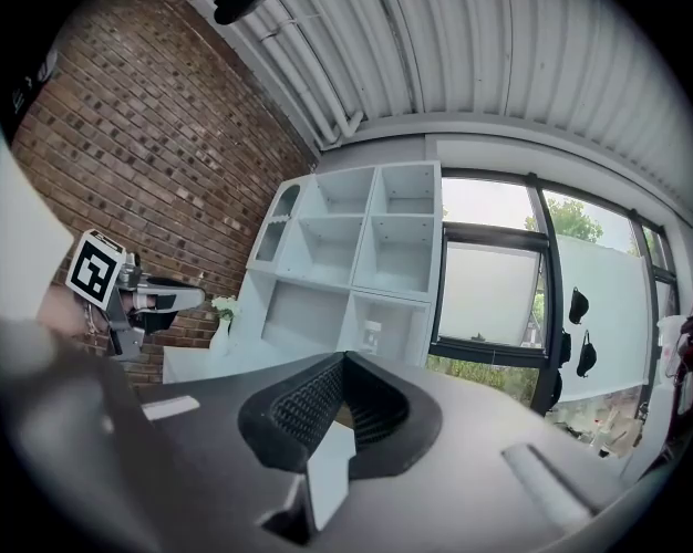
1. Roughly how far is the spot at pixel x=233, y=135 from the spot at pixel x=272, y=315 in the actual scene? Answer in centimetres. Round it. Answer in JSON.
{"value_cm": 123}
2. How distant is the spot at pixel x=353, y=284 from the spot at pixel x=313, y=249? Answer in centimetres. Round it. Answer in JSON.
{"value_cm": 50}
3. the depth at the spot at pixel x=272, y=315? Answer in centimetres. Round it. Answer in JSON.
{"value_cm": 112}
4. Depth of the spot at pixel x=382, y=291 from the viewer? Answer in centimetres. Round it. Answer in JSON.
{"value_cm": 56}
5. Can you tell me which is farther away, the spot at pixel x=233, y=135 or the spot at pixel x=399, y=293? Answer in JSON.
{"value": "spot at pixel x=233, y=135"}
